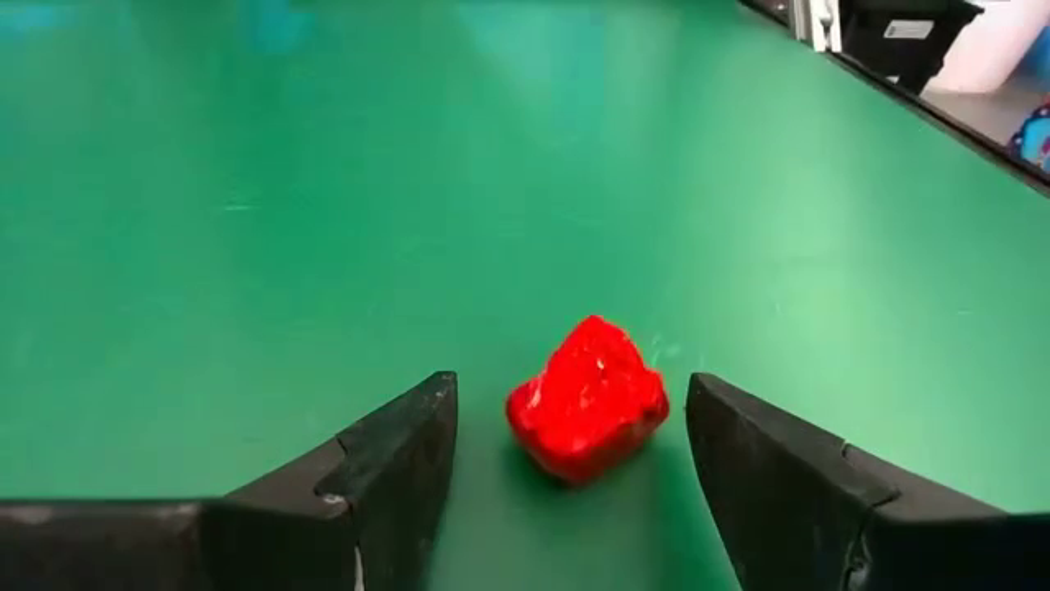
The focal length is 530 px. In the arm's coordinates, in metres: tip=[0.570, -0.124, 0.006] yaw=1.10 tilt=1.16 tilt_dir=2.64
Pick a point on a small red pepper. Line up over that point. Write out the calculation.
Small red pepper: pixel (589, 399)
Going straight down, the gripper lands at: (578, 394)
Offset right in the image ≈ 0.000 m
Offset up in the image ≈ -0.005 m
Image right, in the arm's axes = (cos(yaw), sin(yaw)) = (cos(1.10), sin(1.10)) = (0.454, 0.891)
Image up, in the arm's axes = (-sin(yaw), cos(yaw)) = (-0.891, 0.454)
Move = offset right × image right + offset up × image up = 0.000 × (0.454, 0.891) + (-0.005) × (-0.891, 0.454) = (0.004, -0.002) m
New position = tip + move = (0.570, -0.124) + (0.004, -0.002) = (0.574, -0.126) m
Length of the move = √(0.004² + (-0.002)²) = 0.004 m
Lined up already (within 0.02 m)? 0.004 < 0.02, so yes
